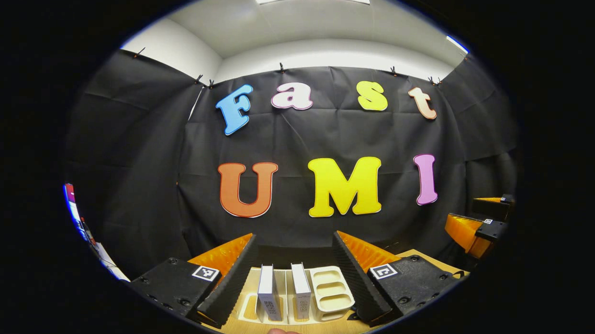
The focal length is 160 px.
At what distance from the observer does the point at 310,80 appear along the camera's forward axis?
842mm

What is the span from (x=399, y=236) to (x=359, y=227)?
0.825 feet

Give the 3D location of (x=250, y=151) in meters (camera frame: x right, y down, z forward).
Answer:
(-0.240, -0.089, 0.743)

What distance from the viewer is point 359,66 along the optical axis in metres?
0.854

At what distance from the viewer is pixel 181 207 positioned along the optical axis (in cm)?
63.3

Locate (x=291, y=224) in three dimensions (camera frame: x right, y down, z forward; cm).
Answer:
(-2.5, 29.7, 64.2)

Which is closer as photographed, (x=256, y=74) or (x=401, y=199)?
(x=401, y=199)

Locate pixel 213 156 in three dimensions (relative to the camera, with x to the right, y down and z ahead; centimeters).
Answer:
(-45.7, -7.1, 74.1)

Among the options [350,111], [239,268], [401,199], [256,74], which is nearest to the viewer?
[239,268]

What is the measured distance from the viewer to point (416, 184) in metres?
0.578

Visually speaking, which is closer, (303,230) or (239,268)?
(239,268)

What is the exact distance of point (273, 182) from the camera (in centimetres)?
69.0

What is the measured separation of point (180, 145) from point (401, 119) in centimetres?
130.6

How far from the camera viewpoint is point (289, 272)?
0.357 meters

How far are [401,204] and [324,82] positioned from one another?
0.907 m

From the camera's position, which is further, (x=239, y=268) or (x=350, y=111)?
(x=350, y=111)

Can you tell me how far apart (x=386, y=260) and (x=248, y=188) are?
68.4 centimetres

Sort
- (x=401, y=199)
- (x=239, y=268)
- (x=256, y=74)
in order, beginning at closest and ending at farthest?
(x=239, y=268)
(x=401, y=199)
(x=256, y=74)

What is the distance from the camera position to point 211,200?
0.672 meters

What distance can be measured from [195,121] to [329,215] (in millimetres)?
985

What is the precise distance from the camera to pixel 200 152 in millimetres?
725

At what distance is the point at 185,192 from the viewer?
655 millimetres

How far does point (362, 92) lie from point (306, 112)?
388mm
